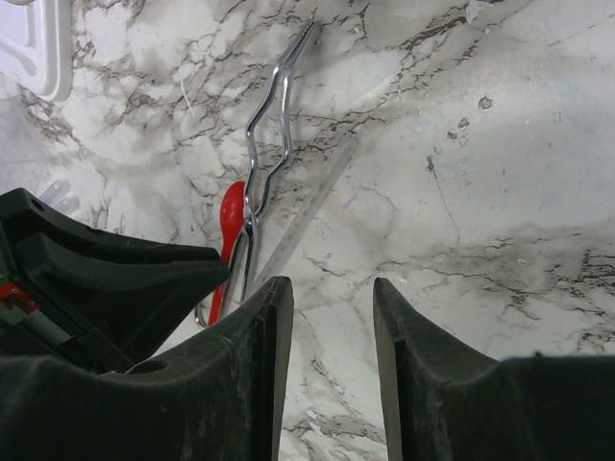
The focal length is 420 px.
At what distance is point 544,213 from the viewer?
0.163 metres

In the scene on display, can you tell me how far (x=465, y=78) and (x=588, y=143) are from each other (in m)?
0.056

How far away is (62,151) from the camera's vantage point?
42.0cm

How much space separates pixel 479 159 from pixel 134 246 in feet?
0.626

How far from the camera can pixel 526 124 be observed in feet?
0.525

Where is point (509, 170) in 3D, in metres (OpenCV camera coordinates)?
(0.085, -0.025, 0.168)

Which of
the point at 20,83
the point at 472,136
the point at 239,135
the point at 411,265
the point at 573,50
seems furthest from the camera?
the point at 20,83

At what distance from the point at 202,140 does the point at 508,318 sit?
21.8 cm

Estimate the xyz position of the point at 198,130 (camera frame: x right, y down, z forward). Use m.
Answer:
(-0.072, -0.067, 0.288)

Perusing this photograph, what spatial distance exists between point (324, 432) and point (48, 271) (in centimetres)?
19.5

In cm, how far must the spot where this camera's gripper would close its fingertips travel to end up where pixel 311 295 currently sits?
11.0

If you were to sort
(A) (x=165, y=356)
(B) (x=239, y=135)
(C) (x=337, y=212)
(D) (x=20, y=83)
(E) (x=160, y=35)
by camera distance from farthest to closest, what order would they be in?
(D) (x=20, y=83)
(E) (x=160, y=35)
(B) (x=239, y=135)
(C) (x=337, y=212)
(A) (x=165, y=356)

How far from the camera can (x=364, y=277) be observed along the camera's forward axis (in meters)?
0.228

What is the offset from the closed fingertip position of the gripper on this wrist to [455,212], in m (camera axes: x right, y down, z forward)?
(0.060, -0.028, 0.038)

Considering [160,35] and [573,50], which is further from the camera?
[160,35]

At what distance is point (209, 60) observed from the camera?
26.5cm

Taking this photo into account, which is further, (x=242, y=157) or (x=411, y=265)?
(x=242, y=157)

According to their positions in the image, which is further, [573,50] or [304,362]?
[304,362]

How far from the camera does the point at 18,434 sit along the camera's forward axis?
0.110ft

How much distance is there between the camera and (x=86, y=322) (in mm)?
208

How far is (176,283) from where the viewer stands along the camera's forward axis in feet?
0.838

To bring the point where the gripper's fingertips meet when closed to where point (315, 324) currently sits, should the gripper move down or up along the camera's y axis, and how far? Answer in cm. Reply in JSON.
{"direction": "down", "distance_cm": 3.9}

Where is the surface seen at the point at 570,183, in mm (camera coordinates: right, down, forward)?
(103, -18, 155)

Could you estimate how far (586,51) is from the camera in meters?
0.142

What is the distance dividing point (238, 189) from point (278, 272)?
0.189 ft

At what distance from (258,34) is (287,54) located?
2.4 cm

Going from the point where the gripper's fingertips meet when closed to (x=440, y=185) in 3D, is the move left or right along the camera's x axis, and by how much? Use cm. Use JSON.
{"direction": "right", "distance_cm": 5.3}
